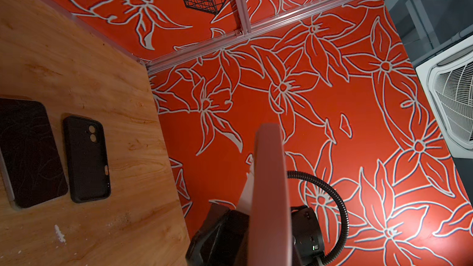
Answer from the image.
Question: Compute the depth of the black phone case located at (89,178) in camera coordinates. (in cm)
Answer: 38.0 cm.

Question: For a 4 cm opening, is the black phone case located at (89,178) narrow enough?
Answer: No.

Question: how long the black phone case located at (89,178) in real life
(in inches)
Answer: 6.0 in.

